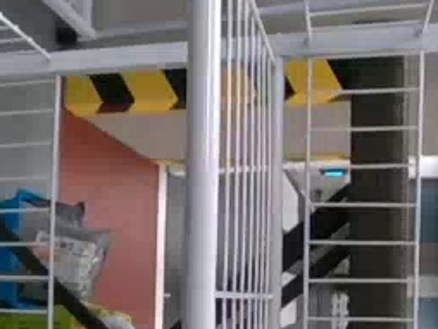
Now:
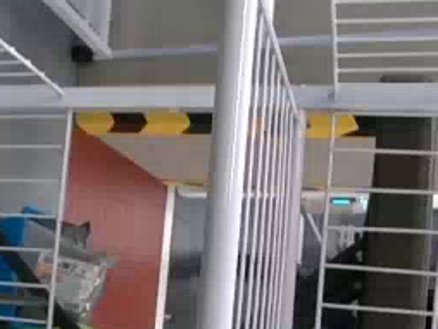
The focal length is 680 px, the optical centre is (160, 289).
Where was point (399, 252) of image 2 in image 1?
[378, 187]
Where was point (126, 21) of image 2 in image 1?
[108, 0]
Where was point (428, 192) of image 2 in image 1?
[403, 127]
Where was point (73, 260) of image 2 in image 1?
[69, 239]
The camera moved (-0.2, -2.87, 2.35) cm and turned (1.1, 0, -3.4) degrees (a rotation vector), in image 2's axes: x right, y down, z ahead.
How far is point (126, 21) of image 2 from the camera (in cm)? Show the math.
Same point in image 1: (108, 0)
Lens distortion: small
Corrected for the turn = (108, 0) rotated by (-1.1, 0, 3.4) degrees = (125, 13)
Parallax in y = 13 − 21 = -8 px, too small to triangulate
Estimated depth ≈ 156.5 cm
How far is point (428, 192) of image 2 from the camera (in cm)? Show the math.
Same point in image 1: (403, 127)
Lens distortion: small
Corrected for the turn = (403, 127) rotated by (-1.1, 0, 3.4) degrees = (411, 155)
Parallax in y = 155 − 192 = -37 px
Pixels from centre = 155 − 289 = -134 px
Depth = (focal length × move down − pixels from centre × move ahead) / parallax = (680 × (-2.87) − (-134) × 2.35) / (-37) = (-1951.6 − (-314.9)) / (-37) = -1636.7 / (-37) = 44.2 cm
